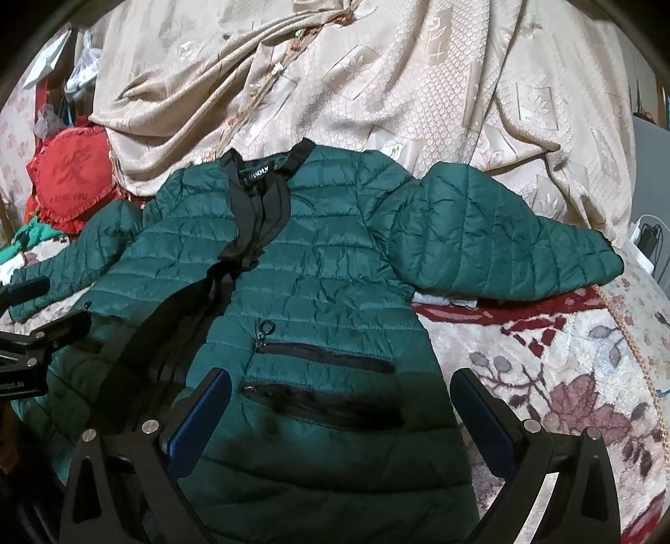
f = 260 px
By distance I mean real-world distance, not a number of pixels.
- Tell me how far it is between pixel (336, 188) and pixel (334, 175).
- 2.4 centimetres
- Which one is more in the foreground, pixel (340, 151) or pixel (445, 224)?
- Pixel (445, 224)
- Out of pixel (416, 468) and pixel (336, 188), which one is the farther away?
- Pixel (336, 188)
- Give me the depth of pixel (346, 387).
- 17.5 centimetres
